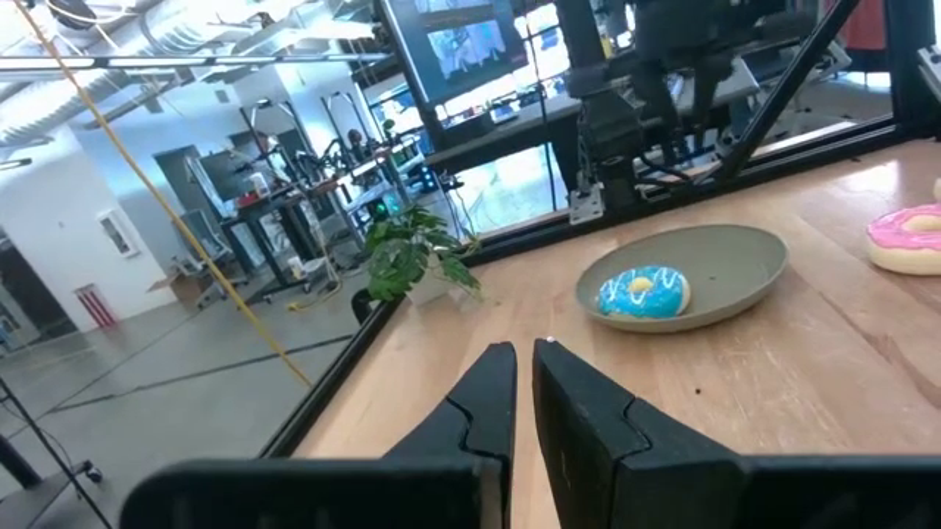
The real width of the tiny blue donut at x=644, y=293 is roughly 8.0 centimetres.
